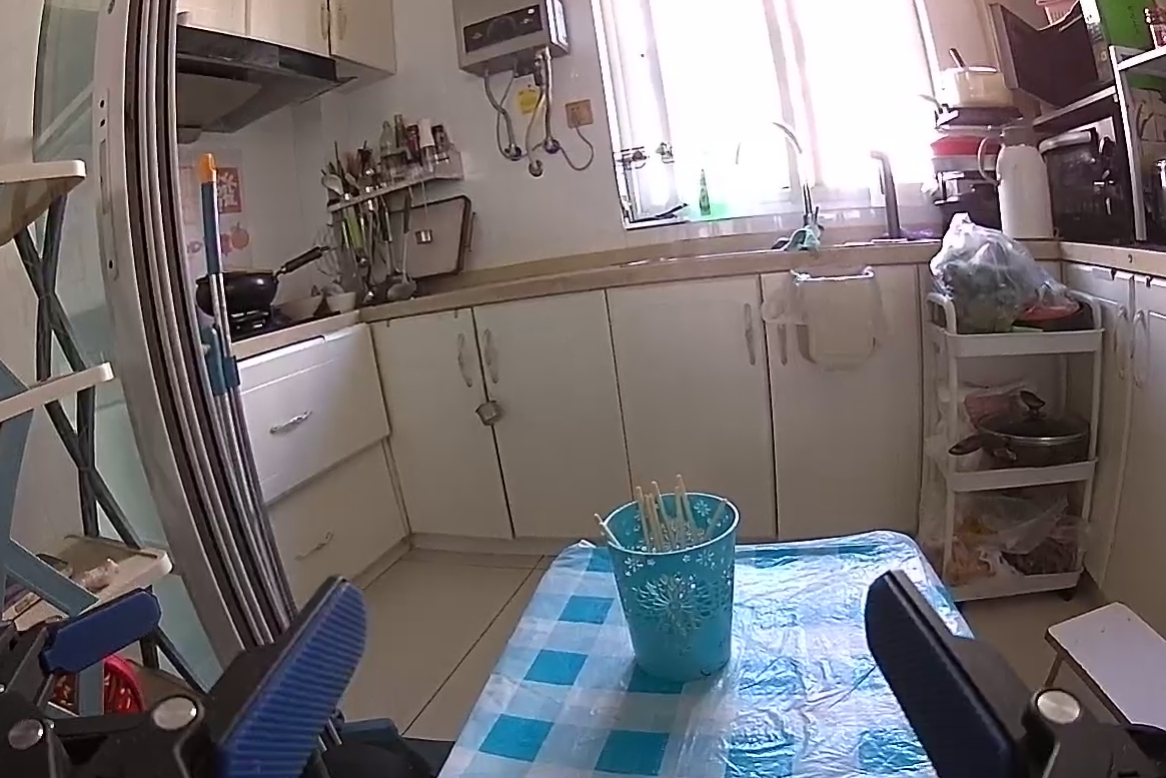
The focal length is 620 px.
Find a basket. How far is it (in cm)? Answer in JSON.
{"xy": [675, 596], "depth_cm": 53.4}
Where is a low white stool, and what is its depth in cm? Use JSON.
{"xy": [1108, 650], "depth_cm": 61.0}
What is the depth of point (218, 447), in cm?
52.4
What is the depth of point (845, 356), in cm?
123.7
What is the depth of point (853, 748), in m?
0.431
